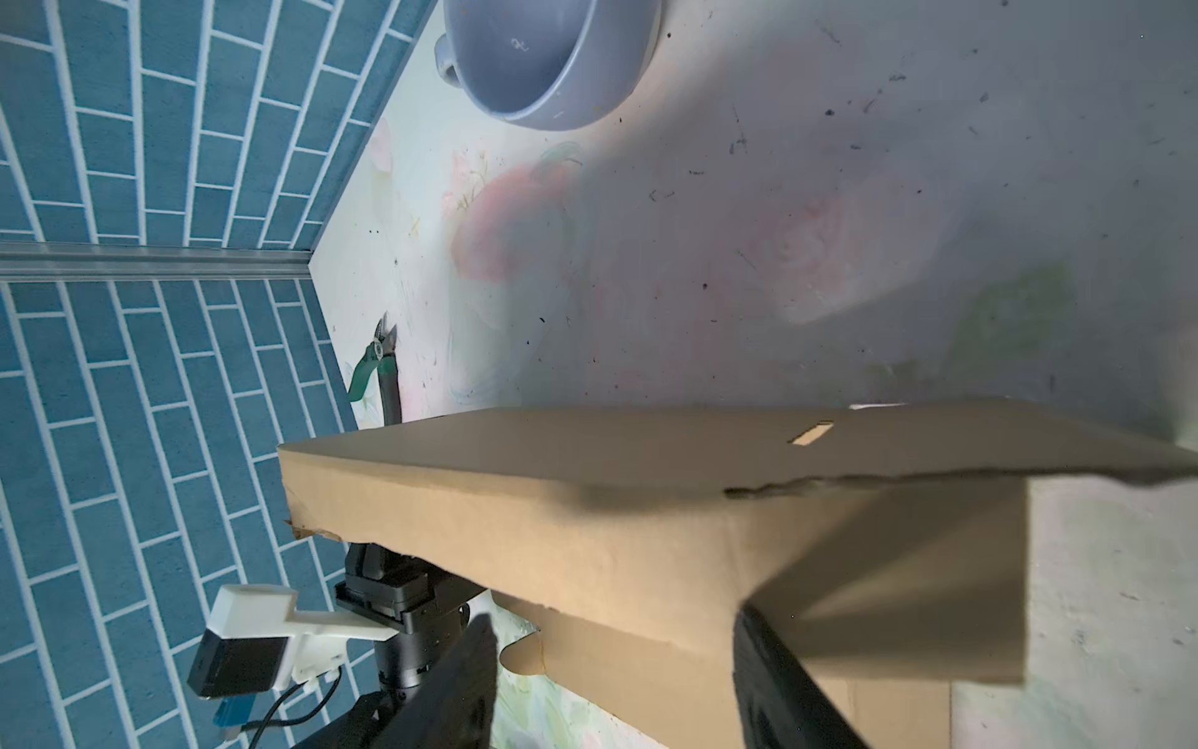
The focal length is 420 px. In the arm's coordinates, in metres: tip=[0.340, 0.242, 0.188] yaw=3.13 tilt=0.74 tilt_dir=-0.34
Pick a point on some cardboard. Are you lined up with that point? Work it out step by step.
Cardboard: at (629, 518)
Where the gripper would land if lowered straight down: (640, 598)
Gap right in the image ~ -0.003 m
Gap up in the image ~ 0.020 m
Image right, in the arm's axes = (cos(yaw), sin(yaw)) = (cos(3.13), sin(3.13)) = (-1.000, 0.012)
Image up, in the arm's axes = (-sin(yaw), cos(yaw)) = (-0.012, -1.000)
Move = gap right * image right + gap up * image up = -0.003 * (-1.000, 0.012) + 0.020 * (-0.012, -1.000) = (0.003, -0.020) m
Target = tip + move = (0.340, 0.242) + (0.003, -0.020) = (0.343, 0.222) m
Length of the move = sqrt(0.003**2 + (-0.020)**2) = 0.02022 m
Lined up (within 0.02 m)? 0.02022 >= 0.02, so no
